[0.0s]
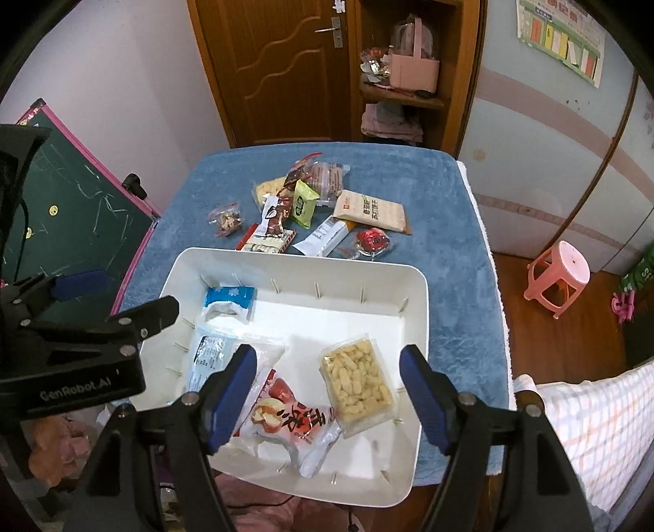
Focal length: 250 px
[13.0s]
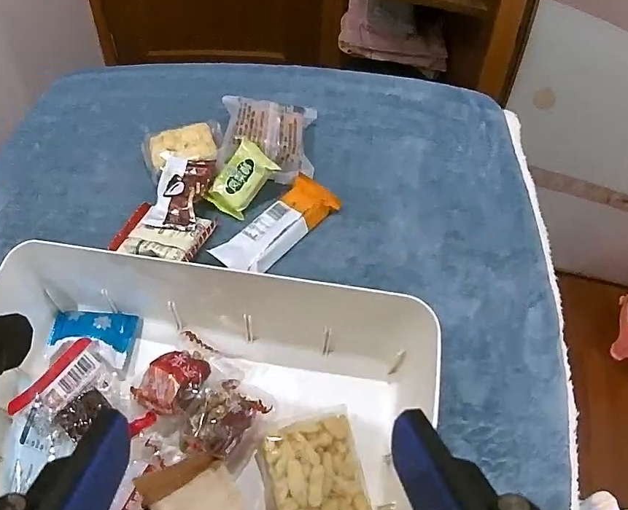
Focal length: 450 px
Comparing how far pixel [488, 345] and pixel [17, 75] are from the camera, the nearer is pixel [488, 345].
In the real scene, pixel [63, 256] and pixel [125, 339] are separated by 3.2 in, point to point.
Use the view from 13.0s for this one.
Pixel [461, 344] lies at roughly 13.7 in from the camera.
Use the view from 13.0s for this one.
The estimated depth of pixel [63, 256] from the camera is 11.5 in.
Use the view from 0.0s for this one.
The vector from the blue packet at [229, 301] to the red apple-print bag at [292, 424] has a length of 7.3 in.
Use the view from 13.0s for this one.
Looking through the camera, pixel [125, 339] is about 12.6 in away.
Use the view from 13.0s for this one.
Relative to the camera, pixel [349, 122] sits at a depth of 20.2 in.
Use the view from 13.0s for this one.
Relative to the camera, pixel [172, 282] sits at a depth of 11.7 in.
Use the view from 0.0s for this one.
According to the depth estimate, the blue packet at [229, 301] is 12.7 in from the camera.
